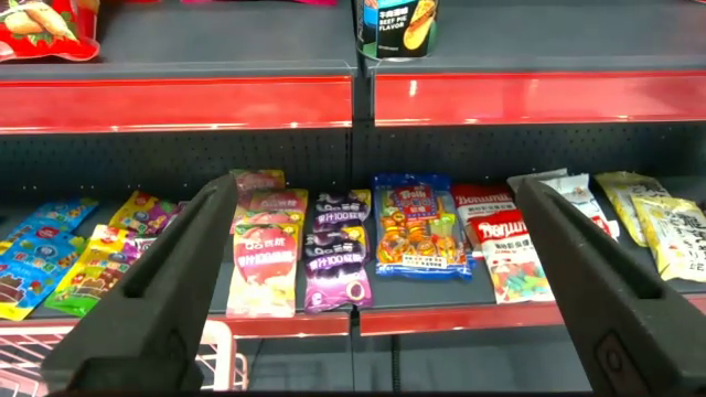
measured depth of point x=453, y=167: 0.761 meters
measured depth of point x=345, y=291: 0.589 meters
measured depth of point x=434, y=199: 0.701 meters
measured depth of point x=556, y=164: 0.777 meters
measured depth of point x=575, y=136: 0.721 meters
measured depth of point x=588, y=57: 0.287 meters
